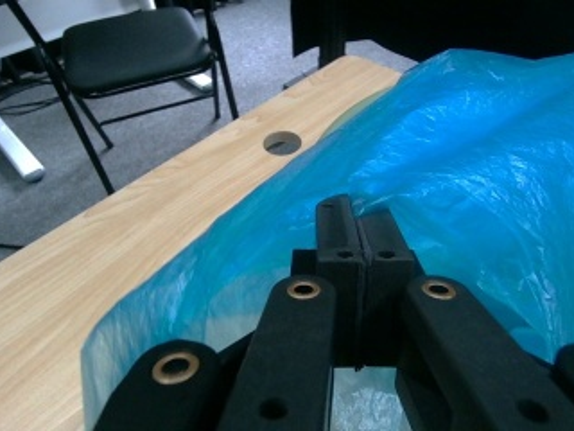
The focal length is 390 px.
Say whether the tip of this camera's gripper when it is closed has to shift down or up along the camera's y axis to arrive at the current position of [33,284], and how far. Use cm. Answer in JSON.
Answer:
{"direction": "down", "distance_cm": 5.9}

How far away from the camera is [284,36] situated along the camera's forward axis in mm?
2017

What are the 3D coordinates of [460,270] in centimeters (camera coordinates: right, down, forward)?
(4.9, 1.5, 10.6)

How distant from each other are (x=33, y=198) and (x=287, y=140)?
1189 millimetres

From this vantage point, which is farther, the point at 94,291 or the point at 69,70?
the point at 69,70

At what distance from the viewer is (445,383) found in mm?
55

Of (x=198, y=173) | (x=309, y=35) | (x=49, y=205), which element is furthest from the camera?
(x=309, y=35)

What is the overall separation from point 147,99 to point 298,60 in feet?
2.325

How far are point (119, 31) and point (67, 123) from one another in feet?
2.117

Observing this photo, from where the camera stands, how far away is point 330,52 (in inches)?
60.45

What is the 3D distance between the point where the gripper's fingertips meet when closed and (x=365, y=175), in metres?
0.033

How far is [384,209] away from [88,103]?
1.836 m

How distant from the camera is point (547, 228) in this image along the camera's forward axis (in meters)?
0.109

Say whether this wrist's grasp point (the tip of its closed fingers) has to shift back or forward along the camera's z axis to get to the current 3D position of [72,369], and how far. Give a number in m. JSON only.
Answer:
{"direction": "forward", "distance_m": 0.217}

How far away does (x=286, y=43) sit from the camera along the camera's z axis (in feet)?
6.452

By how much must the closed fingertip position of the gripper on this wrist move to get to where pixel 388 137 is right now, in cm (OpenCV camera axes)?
(2.3, -3.8, 3.9)

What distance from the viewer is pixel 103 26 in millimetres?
1167

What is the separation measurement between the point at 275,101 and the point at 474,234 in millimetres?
498

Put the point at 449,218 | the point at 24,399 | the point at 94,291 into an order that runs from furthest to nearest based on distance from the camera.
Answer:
the point at 94,291 > the point at 24,399 > the point at 449,218

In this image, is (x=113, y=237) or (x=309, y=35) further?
(x=309, y=35)

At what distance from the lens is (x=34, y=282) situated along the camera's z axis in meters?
0.388

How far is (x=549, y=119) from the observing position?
0.145m

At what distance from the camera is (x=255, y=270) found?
0.120 metres

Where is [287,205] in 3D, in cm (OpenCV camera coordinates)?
(0.1, -0.3, 13.2)

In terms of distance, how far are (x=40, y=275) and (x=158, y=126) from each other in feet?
4.186

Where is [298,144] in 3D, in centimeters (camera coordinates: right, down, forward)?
(1.6, -9.2, 50.5)

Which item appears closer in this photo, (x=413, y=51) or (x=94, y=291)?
(x=94, y=291)
